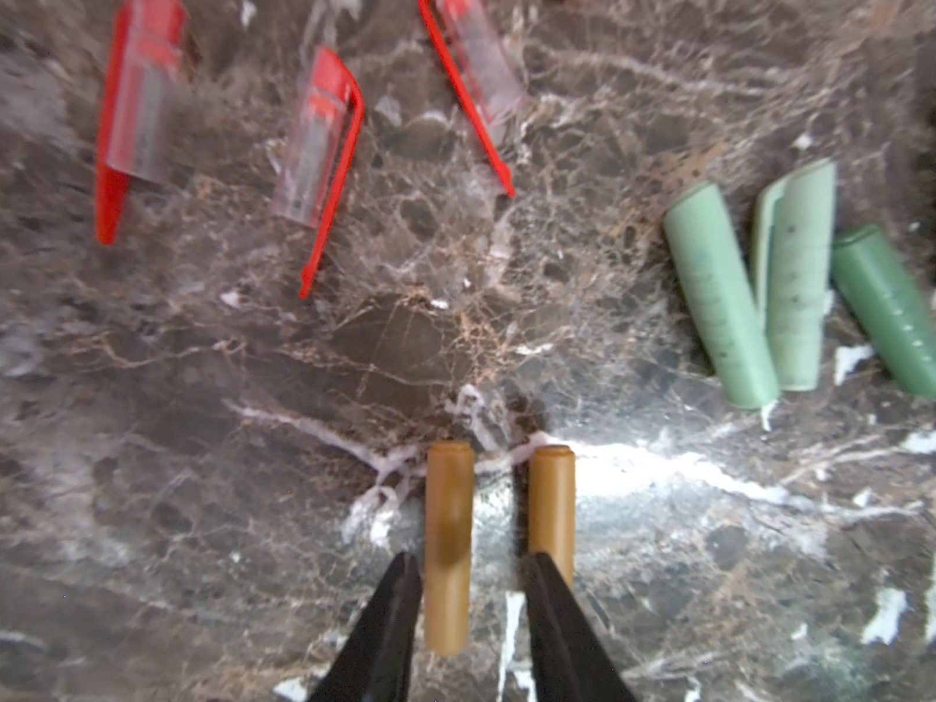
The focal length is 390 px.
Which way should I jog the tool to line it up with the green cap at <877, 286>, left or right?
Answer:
Right.
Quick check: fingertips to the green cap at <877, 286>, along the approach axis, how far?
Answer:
4.3 cm.
